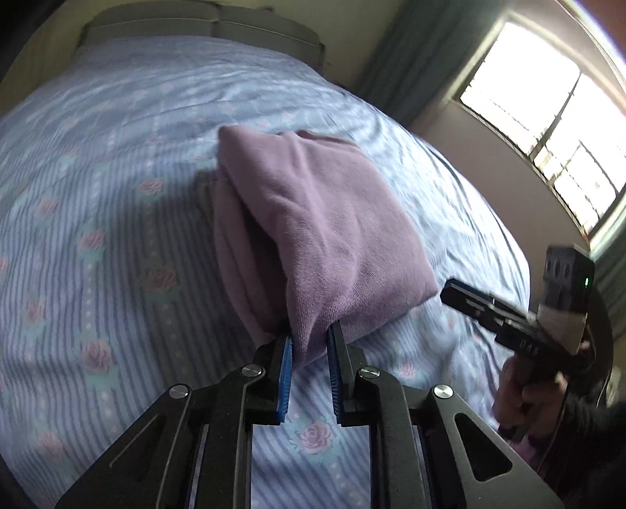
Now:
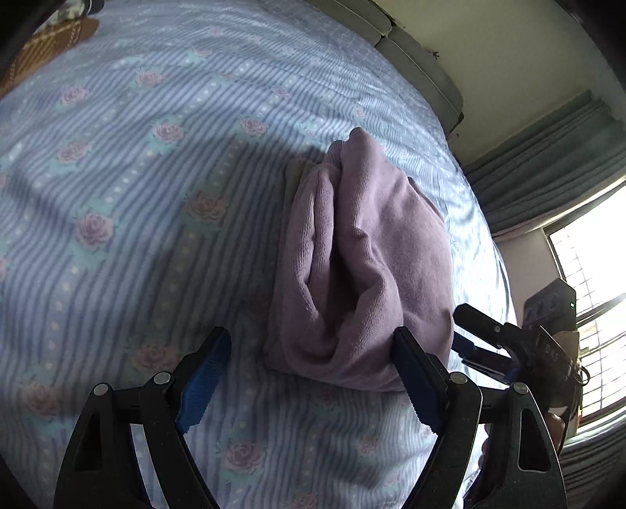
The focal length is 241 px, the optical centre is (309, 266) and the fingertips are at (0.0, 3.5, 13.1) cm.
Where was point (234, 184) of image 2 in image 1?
[167, 243]
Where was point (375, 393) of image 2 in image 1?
[384, 325]
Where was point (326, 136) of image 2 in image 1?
[212, 149]
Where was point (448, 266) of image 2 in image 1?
[378, 186]
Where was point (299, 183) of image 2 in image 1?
[212, 206]
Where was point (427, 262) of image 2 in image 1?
[354, 197]
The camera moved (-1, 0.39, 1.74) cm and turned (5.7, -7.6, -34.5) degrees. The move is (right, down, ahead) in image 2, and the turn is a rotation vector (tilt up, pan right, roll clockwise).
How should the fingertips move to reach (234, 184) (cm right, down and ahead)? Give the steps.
Same point in image 1: (167, 243)
Lens distortion: too large to triangulate
Depth by eye ≈ 14.0 cm
Right of the camera ≈ -4.7 cm
Down from the camera ≈ -5.1 cm
From the fingertips = (right, down, depth) − fingertips = (-4.7, -5.1, 14.0) − (0.0, 3.5, 13.1) = (-4.7, -8.6, 0.9) cm
Would the fingertips close on that exact spot? no
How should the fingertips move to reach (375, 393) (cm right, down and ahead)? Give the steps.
Same point in image 1: (384, 325)
Lens distortion: too large to triangulate
Depth by eye ≈ 15.9 cm
Right of the camera ≈ 5.0 cm
Down from the camera ≈ 9.6 cm
From the fingertips = (right, down, depth) − fingertips = (5.0, 9.6, 15.9) − (0.0, 3.5, 13.1) = (5.0, 6.1, 2.8) cm
Would the fingertips close on that exact spot? no
